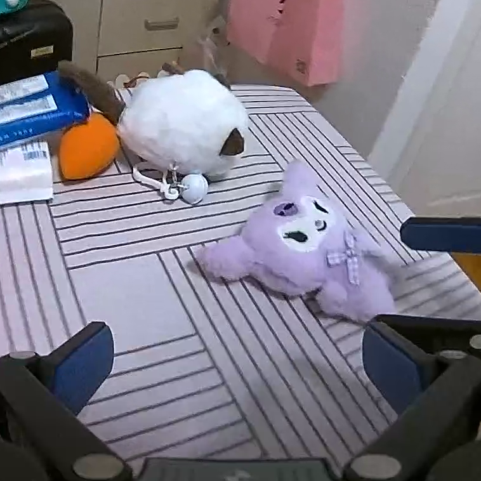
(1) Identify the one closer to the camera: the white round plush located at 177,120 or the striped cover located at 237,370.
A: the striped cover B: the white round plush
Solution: A
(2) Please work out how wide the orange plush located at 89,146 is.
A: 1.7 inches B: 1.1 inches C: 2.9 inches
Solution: A
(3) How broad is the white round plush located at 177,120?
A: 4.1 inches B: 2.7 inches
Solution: B
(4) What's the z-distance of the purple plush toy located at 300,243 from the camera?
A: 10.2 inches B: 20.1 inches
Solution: A
